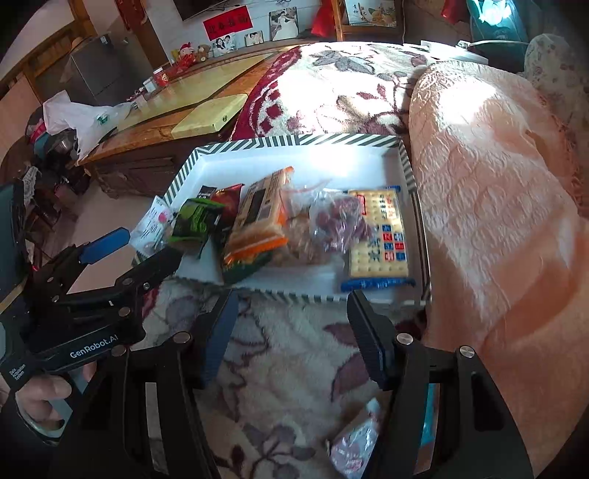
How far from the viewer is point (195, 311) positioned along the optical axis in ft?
0.74

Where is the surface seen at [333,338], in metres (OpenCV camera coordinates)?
(0.038, 0.088, 0.191)

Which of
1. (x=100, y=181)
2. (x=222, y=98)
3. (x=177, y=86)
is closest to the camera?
(x=222, y=98)

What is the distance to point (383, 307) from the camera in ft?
0.57

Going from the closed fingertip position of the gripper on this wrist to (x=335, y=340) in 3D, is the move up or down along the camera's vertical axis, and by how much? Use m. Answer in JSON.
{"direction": "down", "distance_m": 0.053}

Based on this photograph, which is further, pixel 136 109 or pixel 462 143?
pixel 136 109

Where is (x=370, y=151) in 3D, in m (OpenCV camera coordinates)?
(0.109, -0.125, 0.285)

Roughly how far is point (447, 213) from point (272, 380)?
240 mm

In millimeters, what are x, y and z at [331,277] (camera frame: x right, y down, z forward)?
(38, 34, 212)

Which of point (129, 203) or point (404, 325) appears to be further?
point (129, 203)

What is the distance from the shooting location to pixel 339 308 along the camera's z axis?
20.1cm

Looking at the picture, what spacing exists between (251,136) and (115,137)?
0.88 metres

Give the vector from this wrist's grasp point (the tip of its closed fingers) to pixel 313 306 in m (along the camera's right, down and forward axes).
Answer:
(0.019, 0.024, 0.076)

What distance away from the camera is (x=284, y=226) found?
20.2cm

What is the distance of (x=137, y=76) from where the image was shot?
5.615 ft

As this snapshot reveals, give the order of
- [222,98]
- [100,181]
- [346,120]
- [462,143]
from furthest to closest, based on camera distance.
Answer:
1. [100,181]
2. [222,98]
3. [346,120]
4. [462,143]

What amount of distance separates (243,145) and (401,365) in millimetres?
340

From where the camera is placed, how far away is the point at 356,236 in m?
0.18

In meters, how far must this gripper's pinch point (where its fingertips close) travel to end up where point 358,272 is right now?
0.09

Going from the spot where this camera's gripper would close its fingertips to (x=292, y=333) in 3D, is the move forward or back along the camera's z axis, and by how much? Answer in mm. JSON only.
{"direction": "forward", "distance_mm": 67}

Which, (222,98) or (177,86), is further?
(177,86)

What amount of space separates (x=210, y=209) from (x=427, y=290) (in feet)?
0.74

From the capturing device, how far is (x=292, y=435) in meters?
0.15

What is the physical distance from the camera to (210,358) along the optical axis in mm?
70

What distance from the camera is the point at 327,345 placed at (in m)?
0.19

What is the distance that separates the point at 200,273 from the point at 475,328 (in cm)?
27.9

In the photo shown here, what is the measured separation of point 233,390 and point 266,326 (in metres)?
0.07
